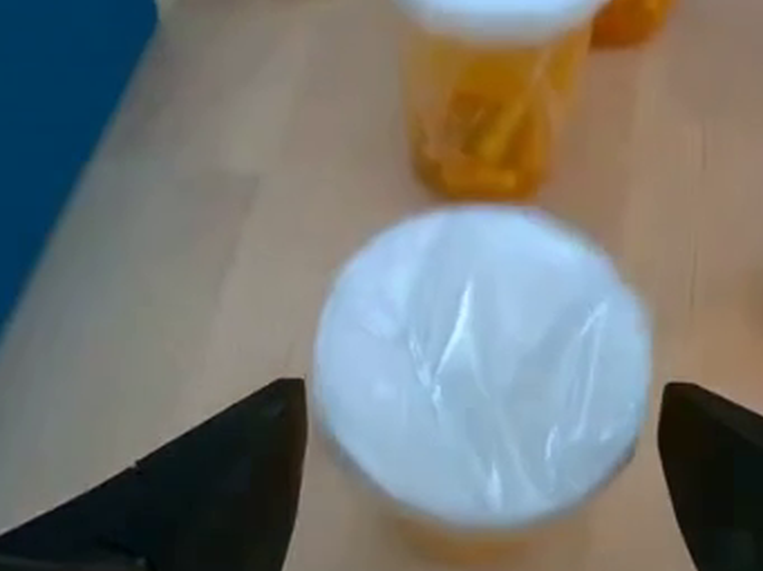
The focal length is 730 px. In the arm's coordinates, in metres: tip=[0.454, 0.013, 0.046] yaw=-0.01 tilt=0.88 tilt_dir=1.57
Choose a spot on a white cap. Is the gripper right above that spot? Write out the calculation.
White cap: pixel (484, 332)
Spot straight below the gripper: (484, 421)
Offset right in the image ≈ -0.001 m
Offset up in the image ≈ 0.007 m
Image right, in the arm's axes = (cos(yaw), sin(yaw)) = (cos(-0.01), sin(-0.01)) = (1.000, -0.010)
Image up, in the arm's axes = (-sin(yaw), cos(yaw)) = (0.010, 1.000)
Move = offset right * image right + offset up * image up = -0.001 * (1.000, -0.010) + 0.007 * (0.010, 1.000) = (-0.001, 0.007) m
Goal = tip + move = (0.454, 0.013) + (-0.001, 0.007) = (0.453, 0.020) m
Distance to move = sqrt((-0.001)^2 + 0.007^2) = 0.007 m
Lined up (within 0.02 m)? 0.007 < 0.02, so yes
